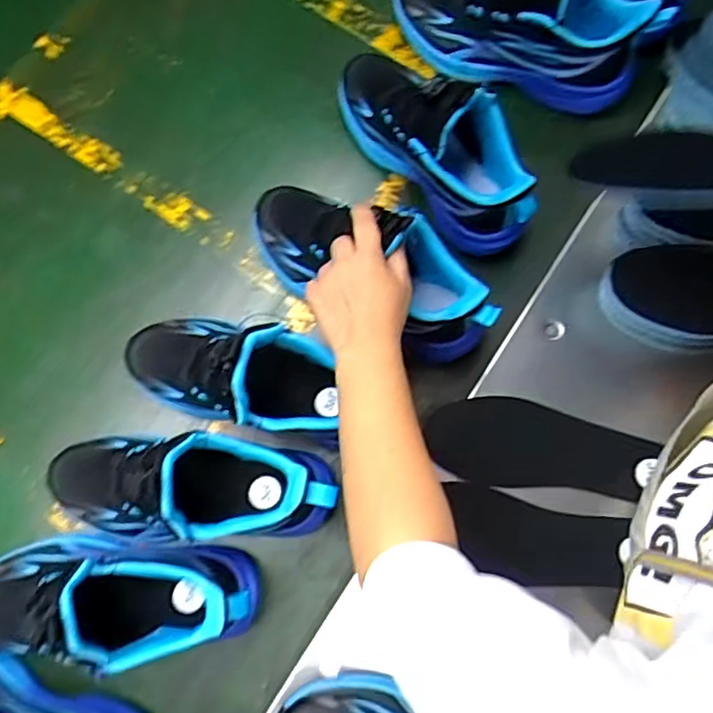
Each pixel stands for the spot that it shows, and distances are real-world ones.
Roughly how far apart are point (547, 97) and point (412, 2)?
0.167 metres

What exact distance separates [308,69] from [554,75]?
9.90 inches

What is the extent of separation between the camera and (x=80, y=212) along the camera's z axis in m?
0.648

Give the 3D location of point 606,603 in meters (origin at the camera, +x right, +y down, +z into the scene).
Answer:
(0.215, 0.212, 0.529)

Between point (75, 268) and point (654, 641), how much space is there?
60.1 centimetres

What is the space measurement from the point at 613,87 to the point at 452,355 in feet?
1.055

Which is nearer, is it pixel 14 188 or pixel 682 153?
pixel 682 153

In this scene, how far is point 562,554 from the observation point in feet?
1.768

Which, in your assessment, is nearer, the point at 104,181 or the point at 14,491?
the point at 14,491

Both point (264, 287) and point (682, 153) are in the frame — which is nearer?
point (682, 153)

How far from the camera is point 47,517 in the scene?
57.4cm

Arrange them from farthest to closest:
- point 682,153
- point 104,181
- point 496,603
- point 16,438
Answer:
point 104,181, point 16,438, point 496,603, point 682,153

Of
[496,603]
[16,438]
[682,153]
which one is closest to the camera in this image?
[682,153]

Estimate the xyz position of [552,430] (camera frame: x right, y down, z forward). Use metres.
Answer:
(0.178, 0.068, 0.560)

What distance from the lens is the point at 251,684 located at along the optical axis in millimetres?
529

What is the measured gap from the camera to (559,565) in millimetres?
538

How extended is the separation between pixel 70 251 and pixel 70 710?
42.7 centimetres

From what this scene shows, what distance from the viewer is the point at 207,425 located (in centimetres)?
59.9

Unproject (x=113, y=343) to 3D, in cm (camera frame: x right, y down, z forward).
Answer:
(-24.5, -1.3, 61.9)

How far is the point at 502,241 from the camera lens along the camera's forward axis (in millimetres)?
582

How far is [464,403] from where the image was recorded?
1.862 feet

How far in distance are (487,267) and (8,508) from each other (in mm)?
521

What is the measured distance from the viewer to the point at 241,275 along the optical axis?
628mm
